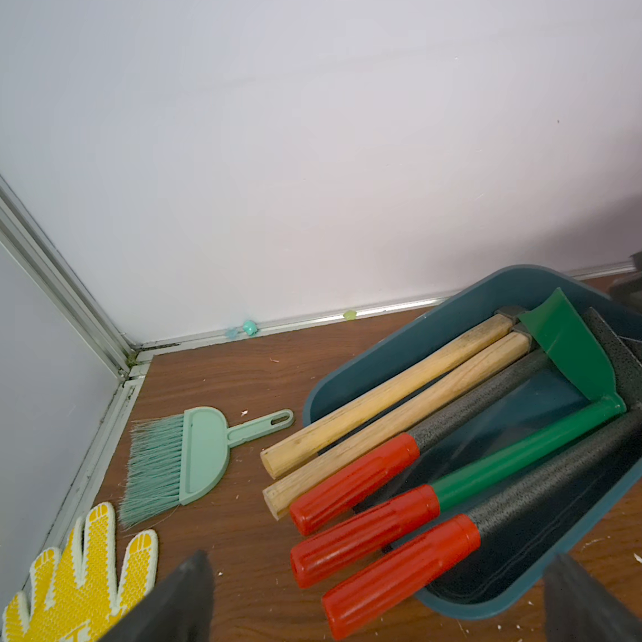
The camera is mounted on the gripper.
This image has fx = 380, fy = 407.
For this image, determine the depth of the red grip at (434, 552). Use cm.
23.8 centimeters

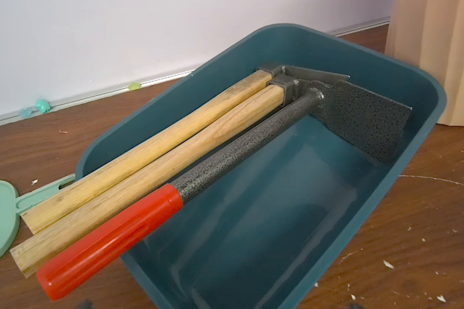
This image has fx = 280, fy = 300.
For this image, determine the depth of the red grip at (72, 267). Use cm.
19.4 centimeters

